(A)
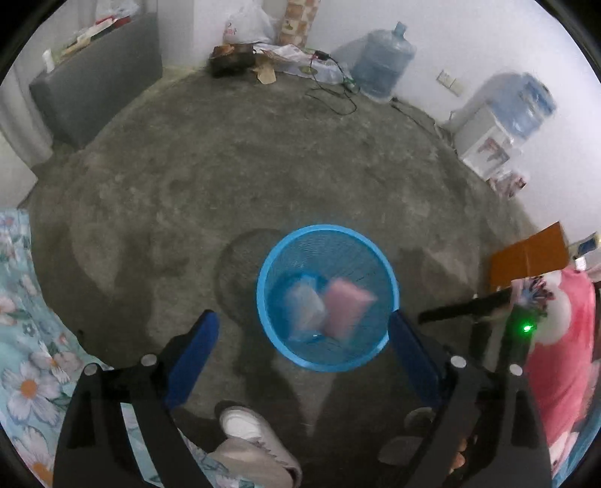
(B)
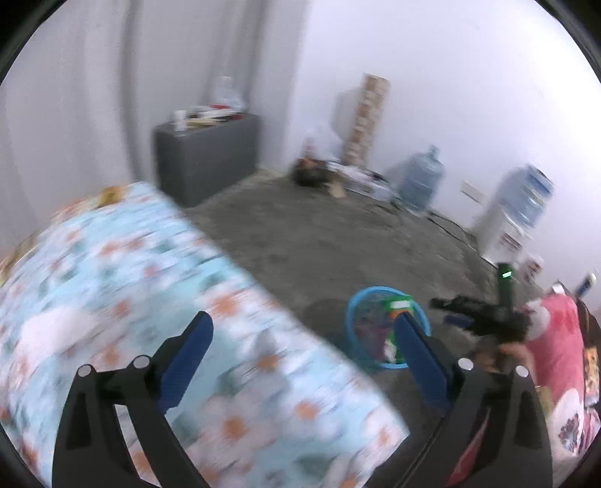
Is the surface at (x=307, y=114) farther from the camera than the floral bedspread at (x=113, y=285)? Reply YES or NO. YES
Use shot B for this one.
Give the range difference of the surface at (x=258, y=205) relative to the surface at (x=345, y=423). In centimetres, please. 102.3
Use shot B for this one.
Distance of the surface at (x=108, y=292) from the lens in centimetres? 19.8
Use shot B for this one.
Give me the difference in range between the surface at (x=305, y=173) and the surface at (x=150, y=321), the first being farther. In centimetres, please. 116.5
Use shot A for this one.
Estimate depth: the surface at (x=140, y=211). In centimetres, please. 53.9
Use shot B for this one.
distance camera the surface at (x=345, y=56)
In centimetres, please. 119.3
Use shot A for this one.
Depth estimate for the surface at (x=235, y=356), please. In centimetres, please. 49.5
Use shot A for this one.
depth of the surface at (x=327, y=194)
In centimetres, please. 69.0
